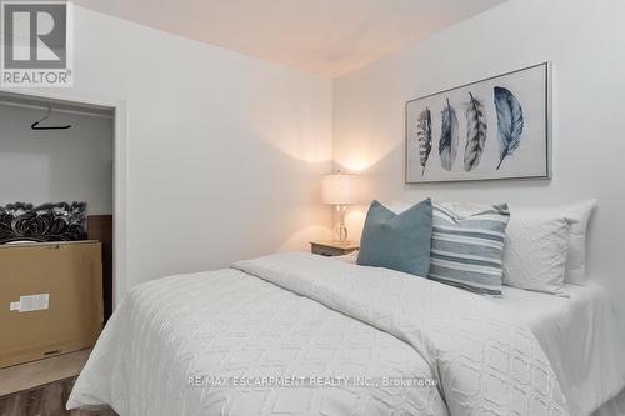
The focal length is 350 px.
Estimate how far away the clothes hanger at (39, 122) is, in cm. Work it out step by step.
Endpoints: (30, 125), (72, 125)
Physical size ≈ 34.3 cm
Apparent size = 72 − 30 = 42 px
Depth = focal length × physical size / apparent size = 350 × 34.3 / 42 = 285.8 cm
